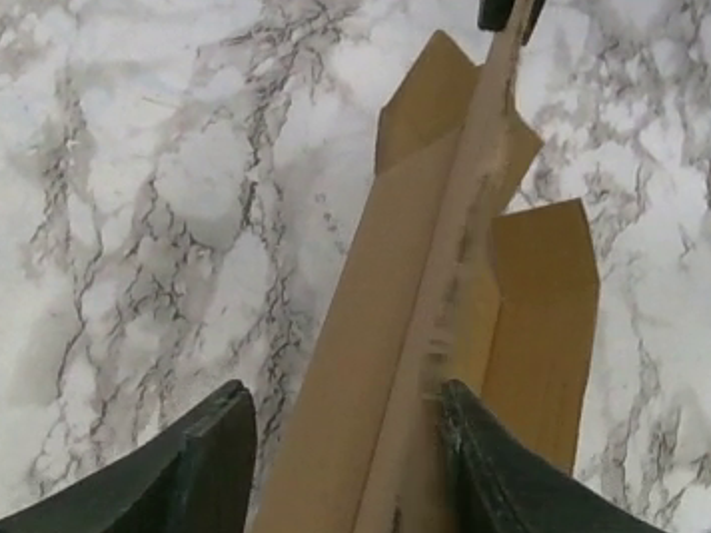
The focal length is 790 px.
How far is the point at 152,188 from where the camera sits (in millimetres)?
396

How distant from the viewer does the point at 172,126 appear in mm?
420

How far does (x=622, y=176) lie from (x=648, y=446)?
7.00 inches

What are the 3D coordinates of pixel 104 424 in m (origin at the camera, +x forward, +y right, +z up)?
(0.329, -0.105, -0.066)

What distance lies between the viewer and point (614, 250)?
0.45 m

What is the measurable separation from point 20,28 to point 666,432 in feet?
1.32

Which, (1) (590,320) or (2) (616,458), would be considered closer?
(1) (590,320)

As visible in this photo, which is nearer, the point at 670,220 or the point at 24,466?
the point at 24,466

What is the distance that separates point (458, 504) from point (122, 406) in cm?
26.3

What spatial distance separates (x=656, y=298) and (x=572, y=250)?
5.29 inches

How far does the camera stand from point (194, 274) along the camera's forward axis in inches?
14.83

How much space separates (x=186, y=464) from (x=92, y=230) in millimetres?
298

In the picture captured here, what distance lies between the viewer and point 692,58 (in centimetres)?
57.2

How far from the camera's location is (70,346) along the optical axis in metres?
0.34

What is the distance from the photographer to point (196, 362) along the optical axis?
35.4 centimetres

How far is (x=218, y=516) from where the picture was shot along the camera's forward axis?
0.11 meters

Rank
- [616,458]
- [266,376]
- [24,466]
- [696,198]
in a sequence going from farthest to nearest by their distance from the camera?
[696,198] > [616,458] > [266,376] > [24,466]

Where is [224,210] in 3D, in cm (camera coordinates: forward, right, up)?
(40.0, -6.6, 2.8)

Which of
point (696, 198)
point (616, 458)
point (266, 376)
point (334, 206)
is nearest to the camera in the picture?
point (266, 376)

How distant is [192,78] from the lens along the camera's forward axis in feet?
1.44

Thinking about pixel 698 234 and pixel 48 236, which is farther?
pixel 698 234

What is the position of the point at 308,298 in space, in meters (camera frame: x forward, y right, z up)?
(0.385, -0.023, -0.016)

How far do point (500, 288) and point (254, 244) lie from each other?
124 mm
